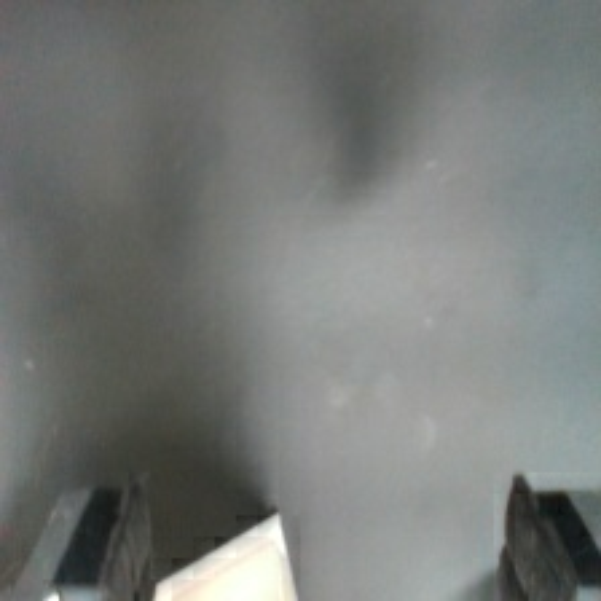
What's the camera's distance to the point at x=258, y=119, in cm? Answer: 9.2 cm
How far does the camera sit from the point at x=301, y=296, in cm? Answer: 10.8 cm
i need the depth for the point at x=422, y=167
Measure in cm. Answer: 10.5 cm
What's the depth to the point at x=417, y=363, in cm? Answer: 12.4 cm
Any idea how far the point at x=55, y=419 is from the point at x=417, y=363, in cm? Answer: 9.6 cm
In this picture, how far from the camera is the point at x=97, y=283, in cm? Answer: 9.6 cm
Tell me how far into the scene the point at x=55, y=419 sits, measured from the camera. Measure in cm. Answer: 10.4 cm
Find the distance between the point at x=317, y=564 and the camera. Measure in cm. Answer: 14.1 cm
